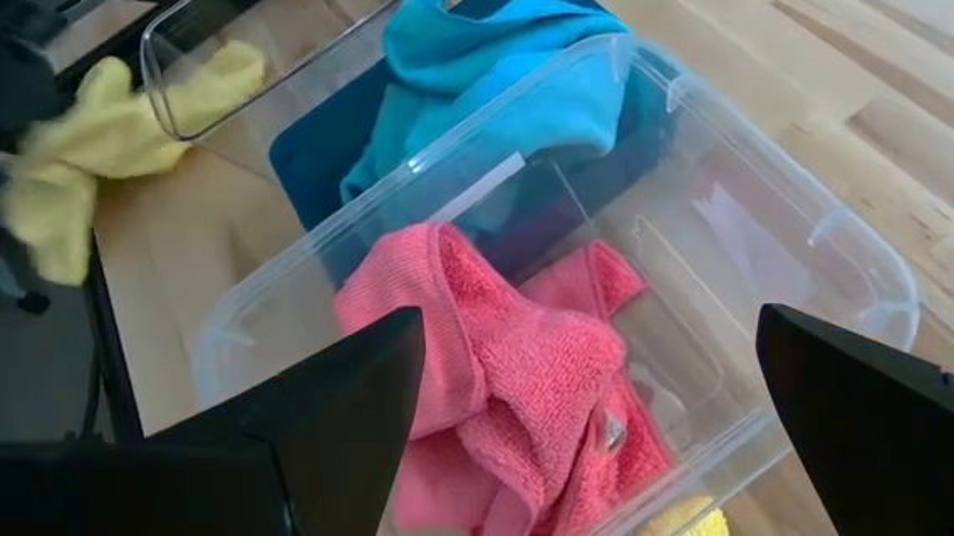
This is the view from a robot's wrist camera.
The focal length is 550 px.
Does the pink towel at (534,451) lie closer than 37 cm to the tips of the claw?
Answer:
yes
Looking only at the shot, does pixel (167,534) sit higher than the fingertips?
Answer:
no
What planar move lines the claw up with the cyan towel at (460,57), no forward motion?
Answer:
6.2 cm left / 4.1 cm up
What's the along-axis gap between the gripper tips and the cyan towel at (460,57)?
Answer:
24.7 cm
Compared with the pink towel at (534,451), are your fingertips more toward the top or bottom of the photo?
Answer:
top
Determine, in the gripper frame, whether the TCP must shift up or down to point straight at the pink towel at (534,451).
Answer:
down
